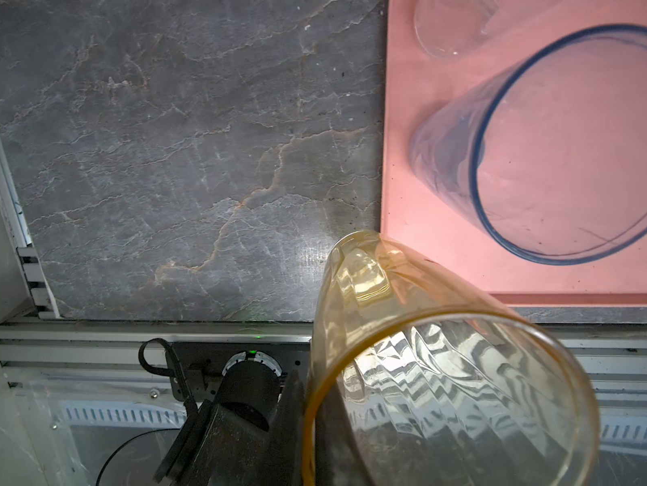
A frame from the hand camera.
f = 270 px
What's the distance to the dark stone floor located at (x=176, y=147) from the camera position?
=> 0.246 meters
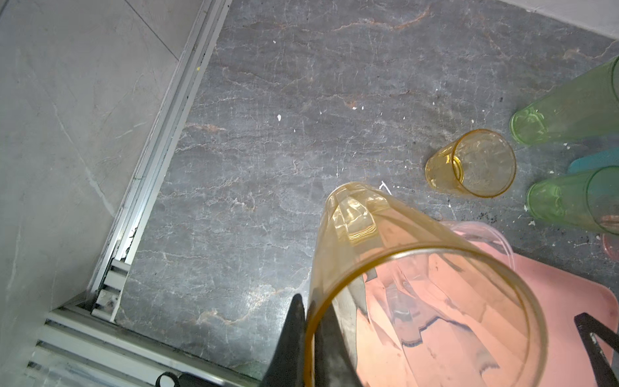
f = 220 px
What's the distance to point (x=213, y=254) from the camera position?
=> 0.364 meters
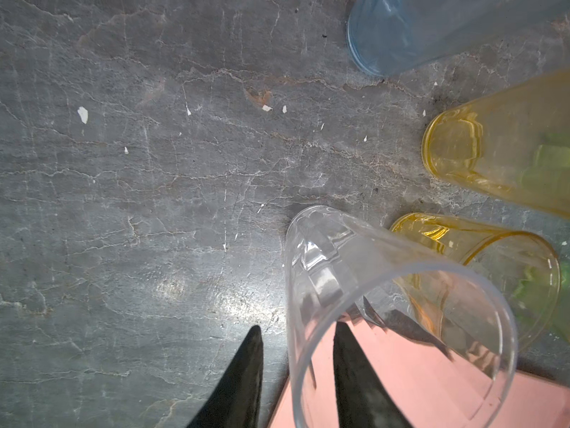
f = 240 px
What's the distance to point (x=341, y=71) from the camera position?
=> 0.186 meters
